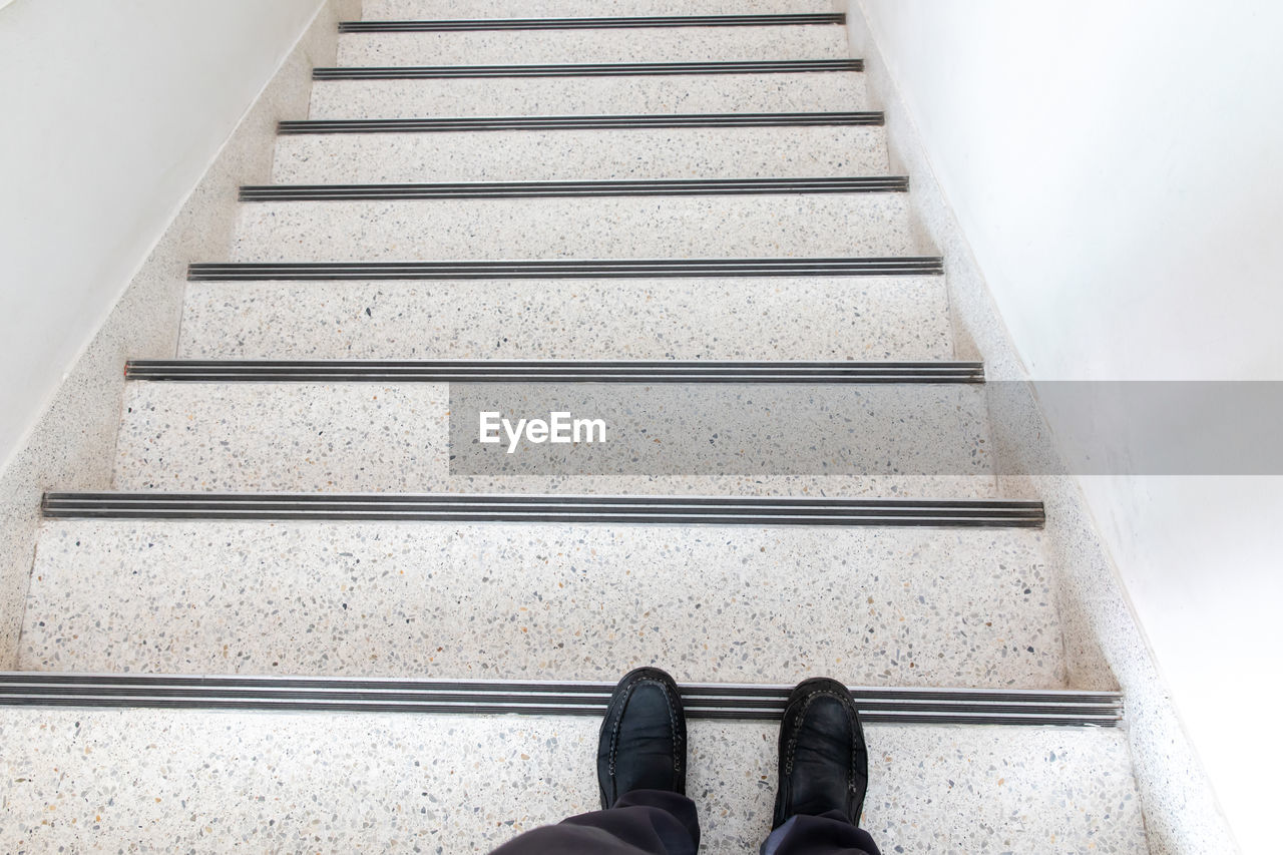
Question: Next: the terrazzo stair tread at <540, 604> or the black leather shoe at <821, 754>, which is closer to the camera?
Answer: black leather shoe

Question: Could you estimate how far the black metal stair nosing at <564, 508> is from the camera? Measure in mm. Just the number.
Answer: 1189

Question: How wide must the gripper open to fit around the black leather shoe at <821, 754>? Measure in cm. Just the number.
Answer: 10.3

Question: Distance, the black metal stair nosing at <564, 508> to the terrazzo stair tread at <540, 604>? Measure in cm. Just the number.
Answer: 13.5

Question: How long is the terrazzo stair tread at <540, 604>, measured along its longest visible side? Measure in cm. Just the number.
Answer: 137.9

